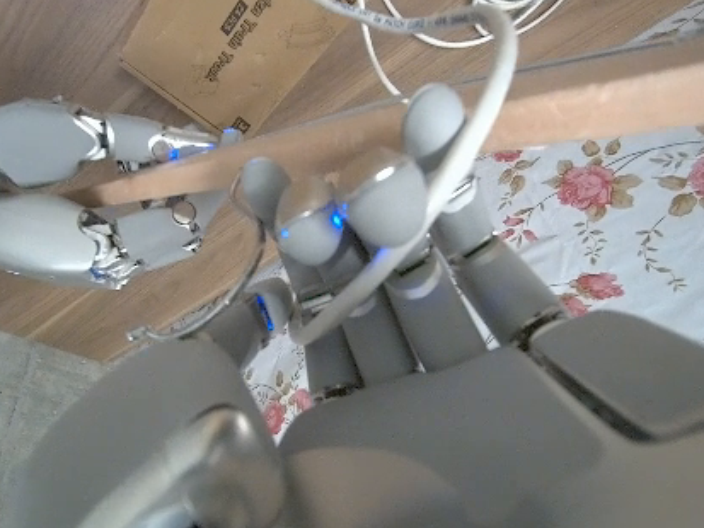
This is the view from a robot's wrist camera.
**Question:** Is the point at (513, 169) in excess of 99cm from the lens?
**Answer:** No

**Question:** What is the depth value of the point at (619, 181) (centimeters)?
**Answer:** 45.4

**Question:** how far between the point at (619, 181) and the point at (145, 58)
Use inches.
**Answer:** 20.1

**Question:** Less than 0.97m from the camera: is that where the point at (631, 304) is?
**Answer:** Yes

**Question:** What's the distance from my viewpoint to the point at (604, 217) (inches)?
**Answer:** 17.6

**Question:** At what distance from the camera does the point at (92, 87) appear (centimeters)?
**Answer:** 41.6

